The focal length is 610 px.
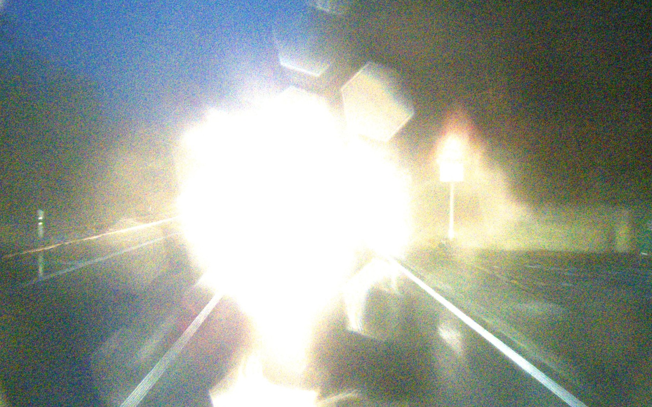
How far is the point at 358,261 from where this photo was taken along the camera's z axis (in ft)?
163

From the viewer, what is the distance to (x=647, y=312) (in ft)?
26.4

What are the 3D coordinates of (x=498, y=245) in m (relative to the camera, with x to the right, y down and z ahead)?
(4.65, 1.07, 16.32)

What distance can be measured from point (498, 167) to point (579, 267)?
6.27 m

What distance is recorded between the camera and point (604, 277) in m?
11.0

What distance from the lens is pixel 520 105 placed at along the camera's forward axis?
64.9 feet

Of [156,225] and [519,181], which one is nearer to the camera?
[519,181]

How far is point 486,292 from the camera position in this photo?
31.8 ft

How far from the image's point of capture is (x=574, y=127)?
1548 cm

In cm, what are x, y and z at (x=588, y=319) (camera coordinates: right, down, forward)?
(333, 139, 764)

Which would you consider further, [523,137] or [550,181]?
[523,137]

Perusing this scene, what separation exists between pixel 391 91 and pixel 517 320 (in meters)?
25.4

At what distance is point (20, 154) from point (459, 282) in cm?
3859

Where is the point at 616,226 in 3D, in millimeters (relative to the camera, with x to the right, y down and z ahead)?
(7187, 546, 14868)

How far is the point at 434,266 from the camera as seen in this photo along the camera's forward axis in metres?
13.1

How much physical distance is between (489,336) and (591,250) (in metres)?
9.12

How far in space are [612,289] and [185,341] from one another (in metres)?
7.02

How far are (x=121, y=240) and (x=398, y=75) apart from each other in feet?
56.1

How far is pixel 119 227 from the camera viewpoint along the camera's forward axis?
86.4 feet

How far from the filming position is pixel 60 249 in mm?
18072

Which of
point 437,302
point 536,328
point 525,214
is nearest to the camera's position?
point 536,328

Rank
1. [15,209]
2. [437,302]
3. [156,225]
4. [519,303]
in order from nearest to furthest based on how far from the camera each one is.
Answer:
[519,303], [437,302], [156,225], [15,209]

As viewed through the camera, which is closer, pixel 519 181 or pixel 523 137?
pixel 519 181
